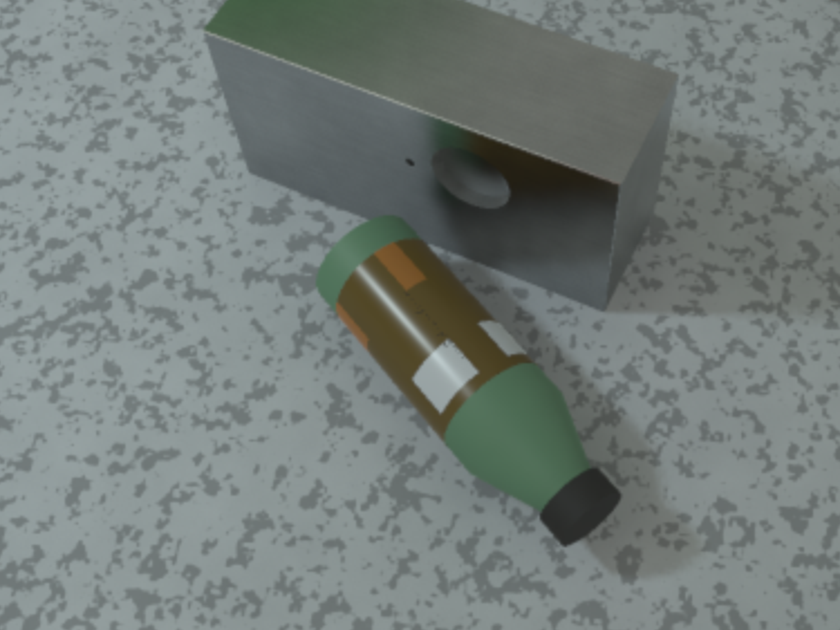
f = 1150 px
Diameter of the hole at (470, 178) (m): 0.035
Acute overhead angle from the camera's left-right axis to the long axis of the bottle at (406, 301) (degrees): 54
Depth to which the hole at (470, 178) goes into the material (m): 0.007
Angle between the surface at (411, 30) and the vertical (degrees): 90
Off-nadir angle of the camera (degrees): 31
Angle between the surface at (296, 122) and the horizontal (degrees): 90
